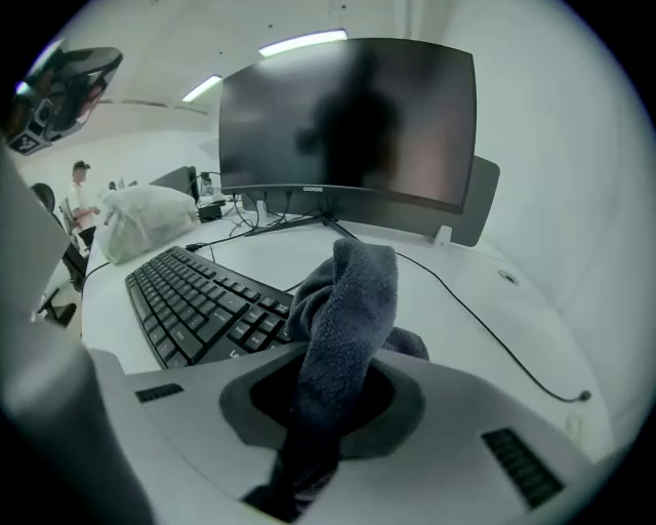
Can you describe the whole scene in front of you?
A white desk holds a curved monitor with a dark screen, a black keyboard, some cables and a white plastic bag, with a dark grey fuzzy cloth in the foreground. In the background on the left, a person in a cap and a light top is near some chairs. The room has white walls and bright ceiling lights.
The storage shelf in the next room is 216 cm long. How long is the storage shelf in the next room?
The storage shelf is 216 cm long.
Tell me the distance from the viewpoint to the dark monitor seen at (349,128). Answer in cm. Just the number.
21.7
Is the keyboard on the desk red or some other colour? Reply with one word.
Black
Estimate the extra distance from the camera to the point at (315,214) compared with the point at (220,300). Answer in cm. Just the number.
30.4
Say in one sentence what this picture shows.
A dark grey cloth is held up over a white desk with a black keyboard, a curved monitor and a white plastic bag on it.
